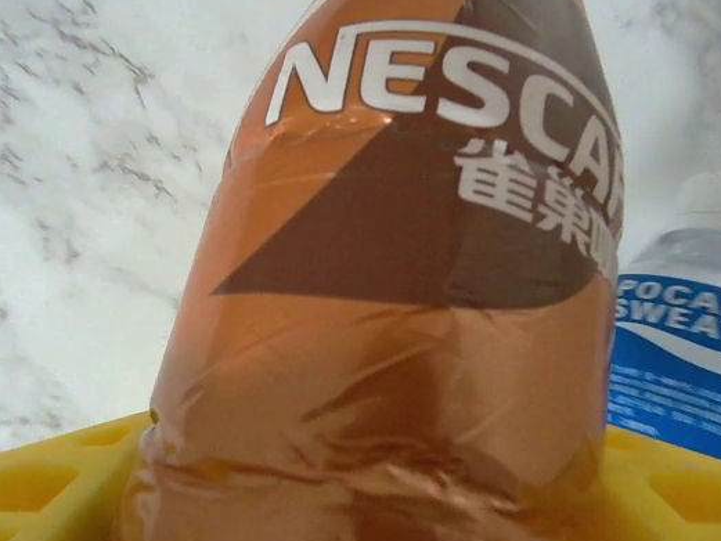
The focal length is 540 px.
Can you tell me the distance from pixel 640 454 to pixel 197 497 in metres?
0.059

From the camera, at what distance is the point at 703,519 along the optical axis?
0.071m

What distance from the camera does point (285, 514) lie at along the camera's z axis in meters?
0.056

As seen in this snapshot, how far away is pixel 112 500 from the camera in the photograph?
6.8cm

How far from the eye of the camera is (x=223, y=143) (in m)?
0.162

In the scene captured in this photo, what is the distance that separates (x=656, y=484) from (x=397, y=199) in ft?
0.163

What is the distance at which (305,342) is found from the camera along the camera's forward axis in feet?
0.202

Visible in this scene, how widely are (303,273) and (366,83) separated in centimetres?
2.7

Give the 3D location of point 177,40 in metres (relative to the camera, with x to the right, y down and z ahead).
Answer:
(-0.055, -0.069, 0.160)

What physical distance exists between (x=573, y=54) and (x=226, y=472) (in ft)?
0.238

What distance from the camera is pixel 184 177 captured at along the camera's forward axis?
0.520ft

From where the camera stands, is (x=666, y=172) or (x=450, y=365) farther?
(x=666, y=172)

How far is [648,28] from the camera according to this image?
0.694ft

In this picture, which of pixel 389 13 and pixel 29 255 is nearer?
pixel 389 13

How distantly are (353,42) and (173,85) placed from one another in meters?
0.104

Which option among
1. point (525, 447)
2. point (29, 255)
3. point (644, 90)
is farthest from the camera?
point (644, 90)

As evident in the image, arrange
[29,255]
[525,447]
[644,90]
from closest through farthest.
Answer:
[525,447]
[29,255]
[644,90]

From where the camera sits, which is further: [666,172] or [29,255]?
[666,172]

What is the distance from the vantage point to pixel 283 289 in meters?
0.064

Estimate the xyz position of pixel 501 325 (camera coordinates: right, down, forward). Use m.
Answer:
(0.016, 0.006, 0.064)

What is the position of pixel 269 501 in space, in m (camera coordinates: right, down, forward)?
(-0.010, 0.024, 0.057)

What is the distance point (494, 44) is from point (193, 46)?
11.9 cm

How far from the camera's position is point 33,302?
0.145 m
